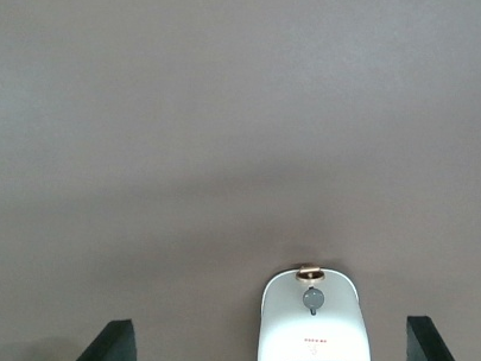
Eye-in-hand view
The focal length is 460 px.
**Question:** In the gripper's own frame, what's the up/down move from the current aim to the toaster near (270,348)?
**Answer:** 21.0 centimeters down

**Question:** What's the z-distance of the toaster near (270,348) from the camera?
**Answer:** 54.7 centimeters

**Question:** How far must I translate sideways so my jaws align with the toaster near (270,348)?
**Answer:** 2.4 centimeters left

